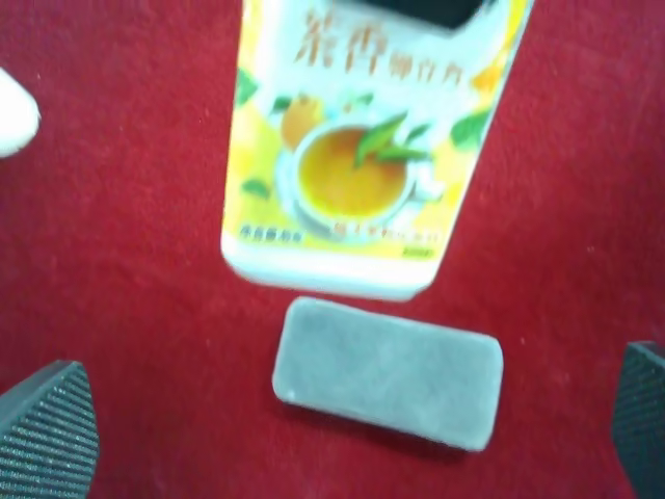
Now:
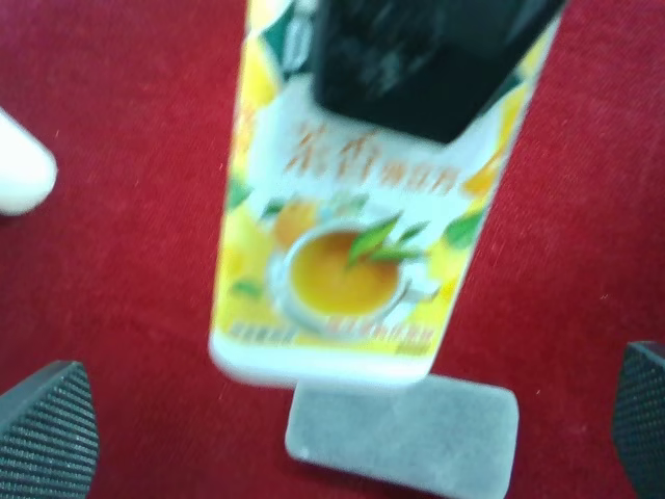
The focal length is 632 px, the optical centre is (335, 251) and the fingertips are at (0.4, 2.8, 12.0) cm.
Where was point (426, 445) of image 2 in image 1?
[411, 389]
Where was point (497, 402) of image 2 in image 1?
[482, 349]
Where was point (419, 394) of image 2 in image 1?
[405, 340]
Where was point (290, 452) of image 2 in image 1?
[277, 394]
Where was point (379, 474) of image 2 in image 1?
[365, 417]
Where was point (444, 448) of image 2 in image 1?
[429, 393]
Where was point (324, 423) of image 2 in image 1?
[311, 366]
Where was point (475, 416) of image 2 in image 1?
[460, 362]
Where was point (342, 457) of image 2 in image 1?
[328, 400]
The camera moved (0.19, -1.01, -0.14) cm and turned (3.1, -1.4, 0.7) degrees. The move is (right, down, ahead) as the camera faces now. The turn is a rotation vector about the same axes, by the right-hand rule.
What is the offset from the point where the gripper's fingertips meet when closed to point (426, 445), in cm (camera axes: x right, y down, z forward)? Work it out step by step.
In image 1: (411, 389)
Lens distortion: small
With the camera's turn undone = (411, 389) rotated by (-3.1, 1.4, -0.7) degrees = (430, 425)
Parallax in y = 425 - 445 = -20 px
Pixels from centre = 425 - 251 = 174 px
Depth = (focal length * move down - pixels from centre * move ahead) / parallax = (632 * (-1.01) - 174 * (-0.14)) / (-20) = (-638.32 - (-24.36)) / (-20) = -613.96 / (-20) = 30.7 cm
Right of the camera = (x - centre x) * depth / focal length = (426 - 335) * 30.7 / 632 = 4.4 cm
Down from the camera = (y - centre y) * depth / focal length = (445 - 251) * 30.7 / 632 = 9.4 cm
From the fingertips = (right, down, depth) - fingertips = (4.4, 9.4, 30.7) - (0.4, 2.8, 12.0) = (4.0, 6.6, 18.7) cm
Would the fingertips close on that exact spot? no
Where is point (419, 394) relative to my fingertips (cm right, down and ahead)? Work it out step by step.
In image 1: (405, 340)
Lens distortion: small
With the camera's turn undone = (405, 340) rotated by (-3.1, 1.4, -0.7) degrees = (423, 375)
Parallax in y = 375 - 394 = -19 px
Pixels from centre = 375 - 251 = 124 px
Depth = (focal length * move down - pixels from centre * move ahead) / parallax = (632 * (-1.01) - 124 * (-0.14)) / (-19) = (-638.32 - (-17.36)) / (-19) = -620.96 / (-19) = 32.7 cm
Right of the camera = (x - centre x) * depth / focal length = (419 - 335) * 32.7 / 632 = 4.3 cm
Down from the camera = (y - centre y) * depth / focal length = (394 - 251) * 32.7 / 632 = 7.4 cm
From the fingertips = (right, down, depth) - fingertips = (4.3, 7.4, 32.7) - (0.4, 2.8, 12.0) = (3.9, 4.6, 20.7) cm
Would the fingertips close on that exact spot? no
